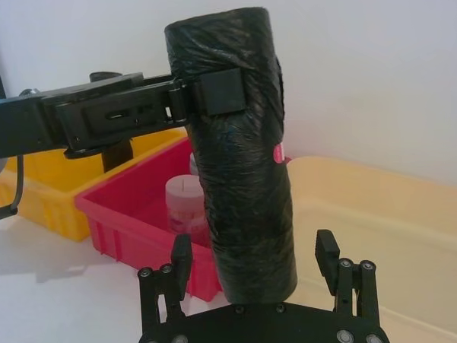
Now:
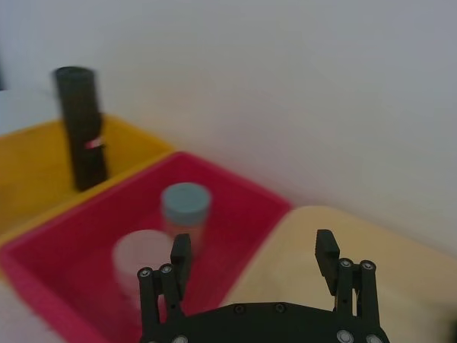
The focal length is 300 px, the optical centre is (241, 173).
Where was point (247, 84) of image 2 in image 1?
hidden
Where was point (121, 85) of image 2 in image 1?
hidden
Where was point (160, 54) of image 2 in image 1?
hidden
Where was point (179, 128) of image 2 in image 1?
hidden
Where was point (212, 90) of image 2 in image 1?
hidden
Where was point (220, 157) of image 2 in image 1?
hidden
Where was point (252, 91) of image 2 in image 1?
hidden
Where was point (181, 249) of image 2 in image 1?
on the gripper
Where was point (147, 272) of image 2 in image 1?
on the gripper
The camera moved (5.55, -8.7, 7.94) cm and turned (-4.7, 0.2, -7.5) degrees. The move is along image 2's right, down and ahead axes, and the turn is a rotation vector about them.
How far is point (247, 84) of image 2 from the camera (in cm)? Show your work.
Same point in image 1: hidden, so can't triangulate
Estimated depth ≈ 42.4 cm
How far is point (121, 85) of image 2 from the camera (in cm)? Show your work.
Same point in image 1: hidden, so can't triangulate
Estimated depth ≈ 54.5 cm
